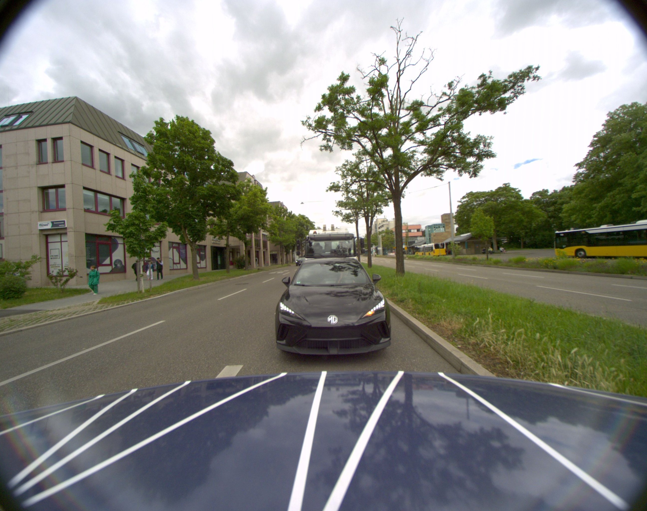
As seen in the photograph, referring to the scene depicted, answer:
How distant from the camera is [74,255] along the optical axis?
15.3m

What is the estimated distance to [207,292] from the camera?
40.2 ft

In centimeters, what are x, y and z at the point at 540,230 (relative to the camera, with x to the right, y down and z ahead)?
(5171, -664, 5444)

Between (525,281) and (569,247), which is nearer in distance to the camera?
(525,281)

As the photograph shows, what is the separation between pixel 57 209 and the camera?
51.8 feet

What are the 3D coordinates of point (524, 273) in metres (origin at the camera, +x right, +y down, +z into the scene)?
(13.90, 1.06, 15.79)

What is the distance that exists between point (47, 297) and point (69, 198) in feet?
25.4

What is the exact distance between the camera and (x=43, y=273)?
15.7 m

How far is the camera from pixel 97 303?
1037cm

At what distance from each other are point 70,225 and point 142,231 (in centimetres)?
914

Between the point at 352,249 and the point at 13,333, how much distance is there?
34.8 ft

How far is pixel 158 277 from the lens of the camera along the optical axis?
17.8 meters

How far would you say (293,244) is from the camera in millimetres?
47220

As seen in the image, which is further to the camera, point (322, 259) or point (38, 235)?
point (38, 235)

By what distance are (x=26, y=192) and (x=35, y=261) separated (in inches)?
263

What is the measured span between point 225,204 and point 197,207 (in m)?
3.92

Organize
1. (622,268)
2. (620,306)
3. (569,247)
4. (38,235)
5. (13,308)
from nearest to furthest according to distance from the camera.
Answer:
1. (620,306)
2. (13,308)
3. (622,268)
4. (38,235)
5. (569,247)

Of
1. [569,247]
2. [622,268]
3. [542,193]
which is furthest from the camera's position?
[542,193]

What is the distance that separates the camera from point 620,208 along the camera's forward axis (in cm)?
2244

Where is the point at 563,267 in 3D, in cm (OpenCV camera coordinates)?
(1536, 60, 1465)

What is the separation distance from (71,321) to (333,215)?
1806cm

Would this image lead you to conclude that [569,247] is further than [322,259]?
Yes

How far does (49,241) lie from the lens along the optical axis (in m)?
16.0
